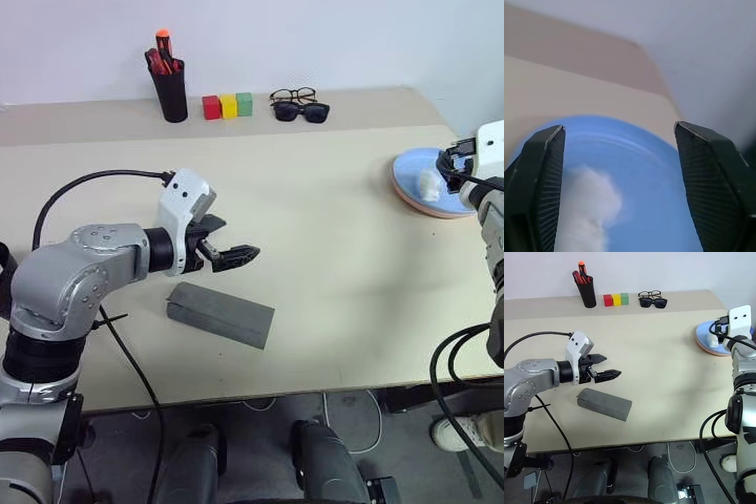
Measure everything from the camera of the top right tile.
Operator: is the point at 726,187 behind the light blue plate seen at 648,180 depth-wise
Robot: no
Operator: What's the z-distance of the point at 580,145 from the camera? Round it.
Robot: 25 centimeters
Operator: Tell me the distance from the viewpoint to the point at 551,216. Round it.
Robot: 7 centimeters
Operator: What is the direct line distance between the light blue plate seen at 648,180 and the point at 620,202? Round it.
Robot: 5 centimeters
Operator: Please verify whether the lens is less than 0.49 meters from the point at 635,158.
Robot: yes
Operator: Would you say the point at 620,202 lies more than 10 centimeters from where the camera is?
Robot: yes
